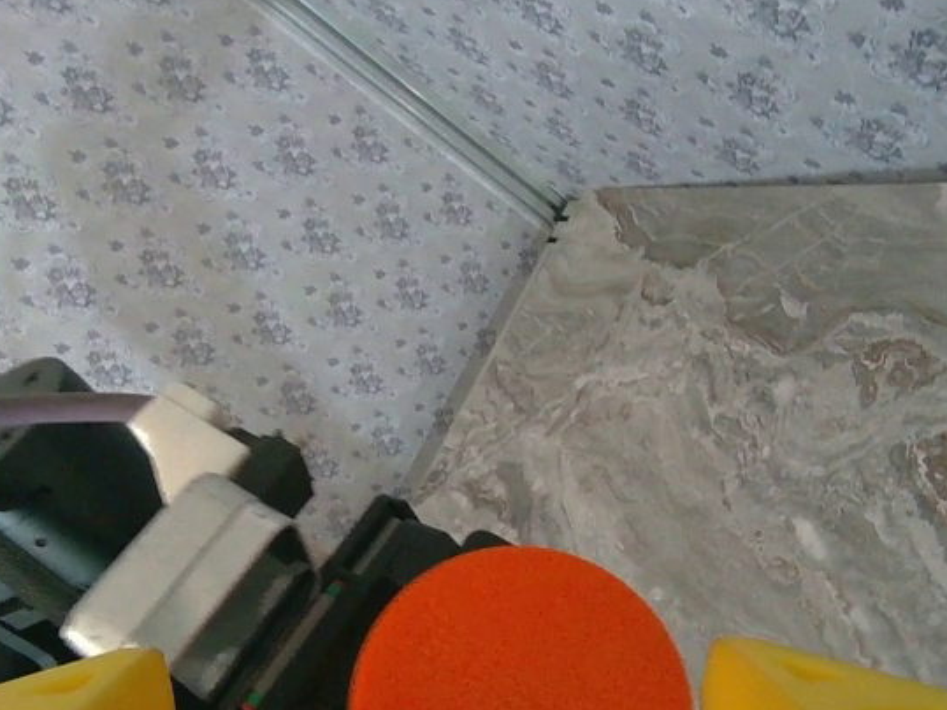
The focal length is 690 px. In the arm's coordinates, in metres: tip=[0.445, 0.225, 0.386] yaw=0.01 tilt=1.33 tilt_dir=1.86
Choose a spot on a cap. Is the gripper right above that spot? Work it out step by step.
Cap: at (520, 696)
Where the gripper would land: (488, 693)
Offset right in the image ~ 0.003 m
Offset up in the image ~ 0.000 m
Image right, in the arm's axes = (cos(yaw), sin(yaw)) = (cos(0.01), sin(0.01)) = (1.000, 0.010)
Image up, in the arm's axes = (-sin(yaw), cos(yaw)) = (-0.010, 1.000)
Move = offset right * image right + offset up * image up = 0.003 * (1.000, 0.010) + 0.000 * (-0.010, 1.000) = (0.003, 0.000) m
Target = tip + move = (0.445, 0.225) + (0.003, 0.000) = (0.448, 0.225) m
Length of the move = sqrt(0.003**2 + 0.000**2) = 0.003 m
Lined up (within 0.02 m)? 0.003 < 0.02, so yes
